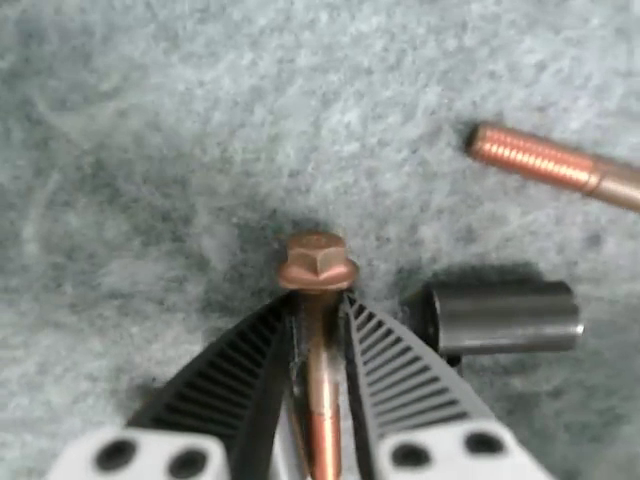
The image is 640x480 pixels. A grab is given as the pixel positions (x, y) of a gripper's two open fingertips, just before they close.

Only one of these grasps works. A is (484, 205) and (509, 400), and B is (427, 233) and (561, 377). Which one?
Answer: A

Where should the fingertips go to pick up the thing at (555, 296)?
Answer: [[490, 237], [490, 378]]

